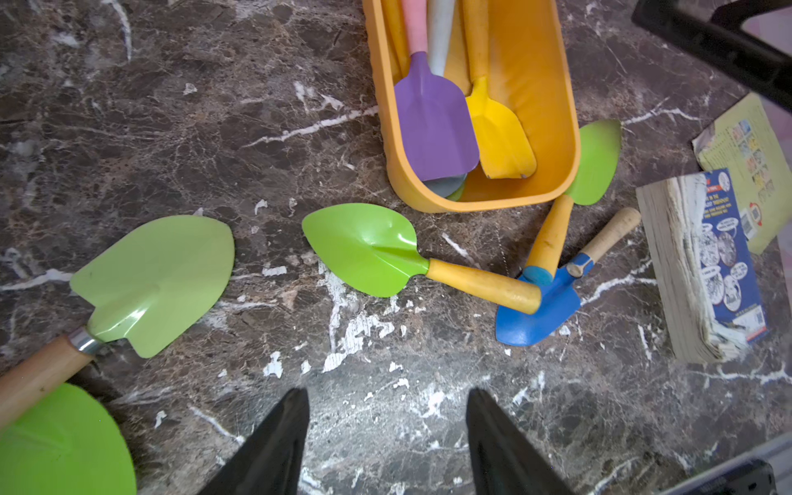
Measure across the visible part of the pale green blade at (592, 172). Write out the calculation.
Real size ~ 9.2 cm
Opposite edges: (585, 204), (604, 120)
Size in the image = sqrt((604 - 585)**2 + (204 - 120)**2) = 86 px
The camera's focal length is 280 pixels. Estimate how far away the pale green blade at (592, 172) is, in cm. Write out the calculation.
Distance from the camera = focal length * real size / size in the image = 280 * 9.2 / 86 = 30.0 cm
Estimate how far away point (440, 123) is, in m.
0.24
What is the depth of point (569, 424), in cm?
28.3
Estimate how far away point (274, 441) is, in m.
0.07
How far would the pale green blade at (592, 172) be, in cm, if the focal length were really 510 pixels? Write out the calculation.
Distance from the camera = focal length * real size / size in the image = 510 * 9.2 / 86 = 54.6 cm
